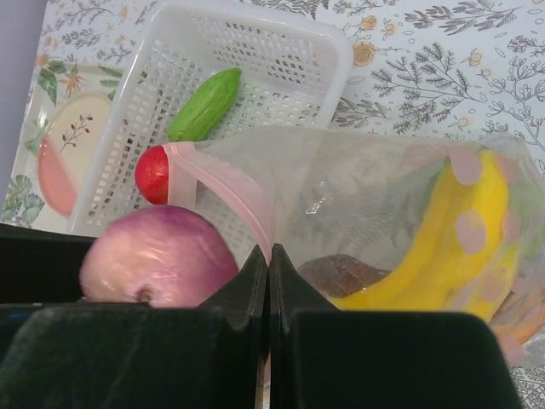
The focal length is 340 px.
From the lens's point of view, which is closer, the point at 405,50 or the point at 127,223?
the point at 127,223

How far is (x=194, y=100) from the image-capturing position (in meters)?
0.425

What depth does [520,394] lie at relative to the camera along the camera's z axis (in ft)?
1.015

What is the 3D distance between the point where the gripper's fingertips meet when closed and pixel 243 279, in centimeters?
4.9

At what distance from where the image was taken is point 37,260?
0.175m

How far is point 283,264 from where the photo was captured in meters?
0.116

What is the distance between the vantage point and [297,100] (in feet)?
1.375

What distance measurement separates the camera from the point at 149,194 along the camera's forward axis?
417 millimetres

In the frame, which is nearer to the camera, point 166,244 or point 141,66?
point 166,244

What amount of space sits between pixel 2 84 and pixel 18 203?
0.239 metres

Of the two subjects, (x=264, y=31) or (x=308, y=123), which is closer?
(x=264, y=31)

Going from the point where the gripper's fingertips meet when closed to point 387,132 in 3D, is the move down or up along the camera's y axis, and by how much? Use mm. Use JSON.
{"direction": "up", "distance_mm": 105}

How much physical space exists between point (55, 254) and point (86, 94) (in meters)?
0.487

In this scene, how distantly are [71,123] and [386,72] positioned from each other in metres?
0.511

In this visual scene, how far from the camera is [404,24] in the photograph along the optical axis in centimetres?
37.9

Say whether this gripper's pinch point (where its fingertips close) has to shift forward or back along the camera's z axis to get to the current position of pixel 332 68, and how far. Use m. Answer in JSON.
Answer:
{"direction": "forward", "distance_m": 0.175}

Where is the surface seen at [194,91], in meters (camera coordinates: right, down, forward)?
(-0.110, -0.164, 0.468)

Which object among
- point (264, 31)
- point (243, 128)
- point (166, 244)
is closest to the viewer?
point (166, 244)

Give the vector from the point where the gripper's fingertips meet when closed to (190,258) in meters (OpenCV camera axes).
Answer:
(-0.037, 0.004, 0.006)

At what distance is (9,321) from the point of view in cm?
12.3

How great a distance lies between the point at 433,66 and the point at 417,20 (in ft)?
0.190

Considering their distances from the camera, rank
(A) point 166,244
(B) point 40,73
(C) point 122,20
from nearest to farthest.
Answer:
1. (A) point 166,244
2. (C) point 122,20
3. (B) point 40,73

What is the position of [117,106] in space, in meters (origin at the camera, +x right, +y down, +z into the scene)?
(-0.186, -0.123, 0.399)

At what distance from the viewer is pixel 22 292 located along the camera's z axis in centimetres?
17.7

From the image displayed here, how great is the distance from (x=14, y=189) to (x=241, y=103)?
496mm

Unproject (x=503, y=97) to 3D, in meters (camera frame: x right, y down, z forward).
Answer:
(0.233, -0.112, 0.334)

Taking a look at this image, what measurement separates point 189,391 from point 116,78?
0.620m
